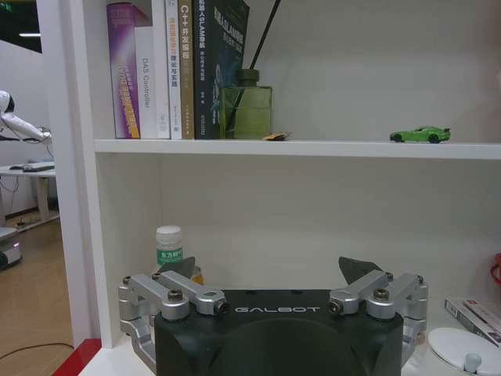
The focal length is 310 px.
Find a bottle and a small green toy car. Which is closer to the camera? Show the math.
Bottle: at (246, 103), depth ~ 52.3 cm
Small green toy car: at (434, 135), depth ~ 44.5 cm
Depths: 44.5 < 52.3
Closer: small green toy car
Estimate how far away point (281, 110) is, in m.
0.642
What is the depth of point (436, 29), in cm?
58.4
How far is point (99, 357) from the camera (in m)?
0.492
